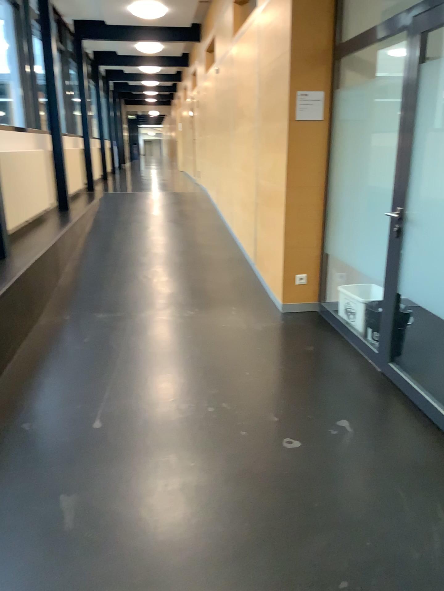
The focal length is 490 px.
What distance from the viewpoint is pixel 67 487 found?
81.0 inches

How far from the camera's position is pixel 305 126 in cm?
380

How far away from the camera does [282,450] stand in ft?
7.59

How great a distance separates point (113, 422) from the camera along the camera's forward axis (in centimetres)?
253

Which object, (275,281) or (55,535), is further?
(275,281)

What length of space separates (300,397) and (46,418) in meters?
1.39

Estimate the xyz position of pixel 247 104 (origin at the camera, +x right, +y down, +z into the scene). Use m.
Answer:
(0.26, -1.81, 4.80)

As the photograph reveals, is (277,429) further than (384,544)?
Yes

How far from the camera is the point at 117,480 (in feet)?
6.89

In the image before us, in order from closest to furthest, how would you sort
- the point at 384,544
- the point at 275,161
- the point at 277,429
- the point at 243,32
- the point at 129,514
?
the point at 384,544 → the point at 129,514 → the point at 277,429 → the point at 275,161 → the point at 243,32

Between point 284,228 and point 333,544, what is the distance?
264 cm

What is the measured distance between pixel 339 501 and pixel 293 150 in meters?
2.68

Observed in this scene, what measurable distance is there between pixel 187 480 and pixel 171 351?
139cm

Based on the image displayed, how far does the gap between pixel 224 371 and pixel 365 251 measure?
4.23ft

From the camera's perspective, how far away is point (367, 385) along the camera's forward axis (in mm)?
2934

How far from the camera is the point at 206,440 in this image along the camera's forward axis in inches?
93.7

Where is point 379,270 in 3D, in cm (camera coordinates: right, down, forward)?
(103, -12, 319)

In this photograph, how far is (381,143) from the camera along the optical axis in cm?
330

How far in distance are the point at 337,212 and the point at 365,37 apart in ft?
4.41

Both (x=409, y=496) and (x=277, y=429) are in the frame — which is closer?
(x=409, y=496)

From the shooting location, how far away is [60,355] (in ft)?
10.9

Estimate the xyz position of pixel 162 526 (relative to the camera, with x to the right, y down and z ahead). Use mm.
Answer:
(-222, 893, 1846)

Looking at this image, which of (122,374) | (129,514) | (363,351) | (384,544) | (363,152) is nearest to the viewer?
(384,544)
